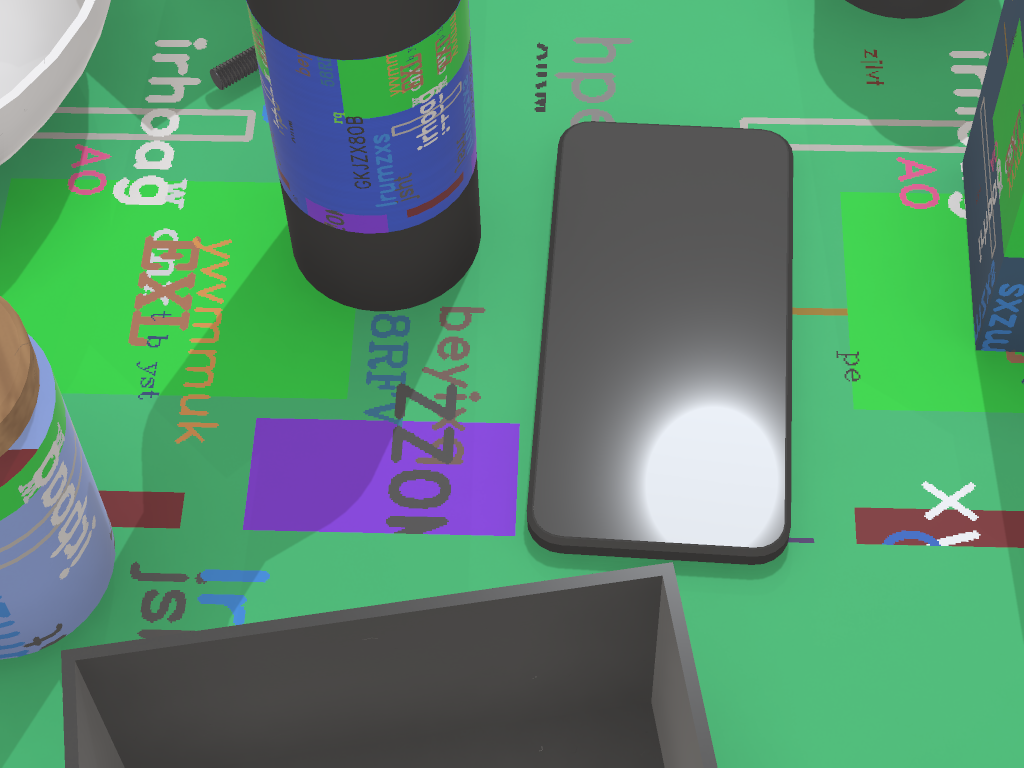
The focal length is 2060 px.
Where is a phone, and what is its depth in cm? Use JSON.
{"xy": [666, 346], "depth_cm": 61.4}
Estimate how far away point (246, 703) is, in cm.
52.0
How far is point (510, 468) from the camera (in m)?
0.602
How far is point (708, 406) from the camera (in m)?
0.602
